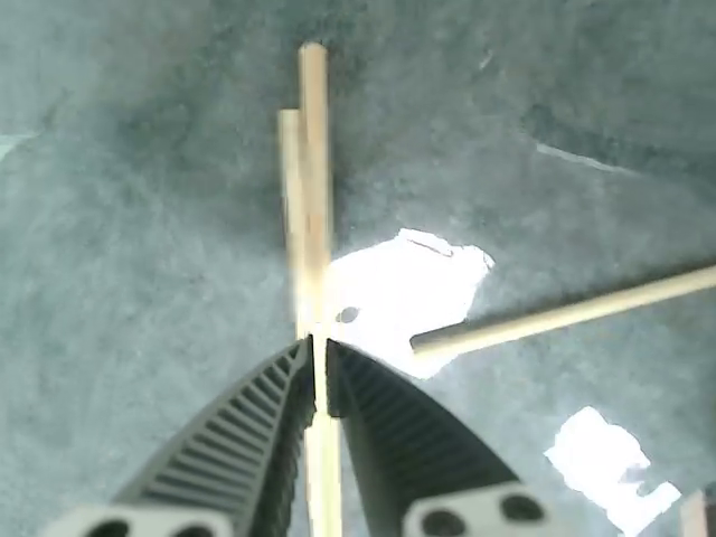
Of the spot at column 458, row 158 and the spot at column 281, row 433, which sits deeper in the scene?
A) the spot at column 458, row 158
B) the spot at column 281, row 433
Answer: A
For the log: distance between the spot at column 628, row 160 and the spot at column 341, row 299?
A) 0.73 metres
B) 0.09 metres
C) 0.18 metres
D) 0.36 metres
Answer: B
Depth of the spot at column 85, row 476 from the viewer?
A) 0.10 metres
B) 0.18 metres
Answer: B
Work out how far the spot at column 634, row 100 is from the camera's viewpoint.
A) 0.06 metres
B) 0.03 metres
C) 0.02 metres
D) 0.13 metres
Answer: D
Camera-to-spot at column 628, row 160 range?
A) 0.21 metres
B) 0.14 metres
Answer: B
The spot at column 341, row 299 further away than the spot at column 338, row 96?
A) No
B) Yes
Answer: B
